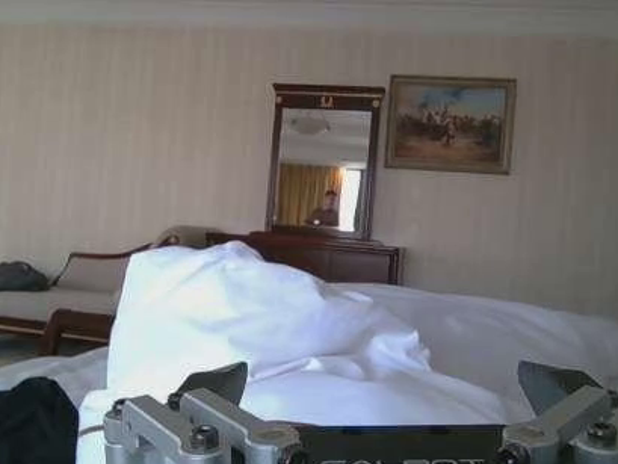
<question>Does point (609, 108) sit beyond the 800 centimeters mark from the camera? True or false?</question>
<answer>false</answer>
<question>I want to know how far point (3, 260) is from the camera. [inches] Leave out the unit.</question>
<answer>172.2</answer>
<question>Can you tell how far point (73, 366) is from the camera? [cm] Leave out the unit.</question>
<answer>130.2</answer>
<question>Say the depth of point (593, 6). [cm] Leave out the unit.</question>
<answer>351.8</answer>
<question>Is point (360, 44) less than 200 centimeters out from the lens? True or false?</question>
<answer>false</answer>
